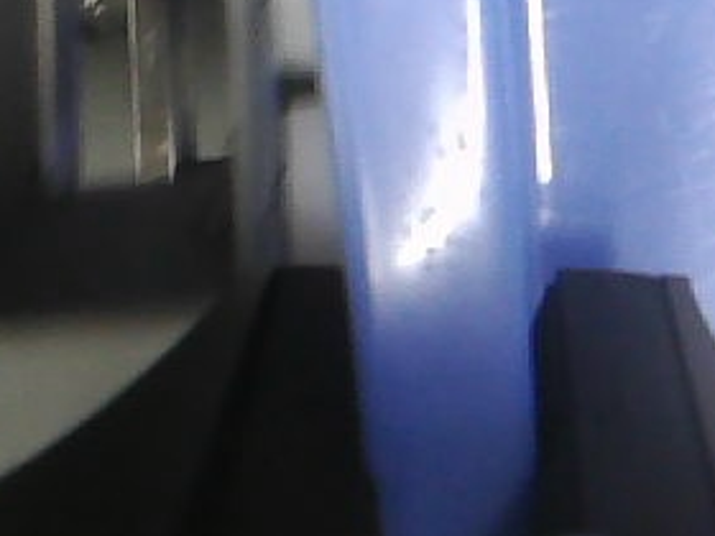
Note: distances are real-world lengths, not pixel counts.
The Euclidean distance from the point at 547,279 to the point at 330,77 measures 41 mm.
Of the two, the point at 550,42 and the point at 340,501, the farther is the point at 550,42.
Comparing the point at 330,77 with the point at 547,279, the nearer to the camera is the point at 330,77.
